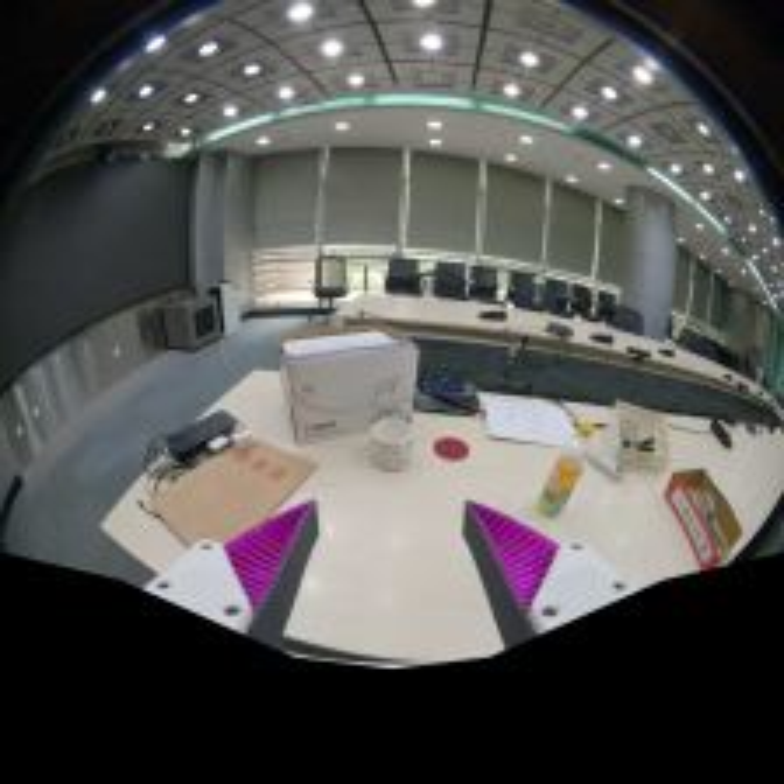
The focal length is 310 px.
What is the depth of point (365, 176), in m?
4.26
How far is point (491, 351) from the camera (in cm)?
220.1
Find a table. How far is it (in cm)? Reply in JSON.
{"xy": [421, 561], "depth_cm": 45.4}
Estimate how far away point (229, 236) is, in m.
3.73
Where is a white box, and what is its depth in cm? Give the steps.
Location: (348, 379)
Opposite edges: (284, 392), (416, 373)
Span in the image = sqrt((416 - 284)^2 + (392 - 373)^2) = 133 px
Physical span ≈ 31.9 cm
Distance from the camera = focal length * physical span / span in the image = 310 * 31.9 / 133 = 74.4 cm
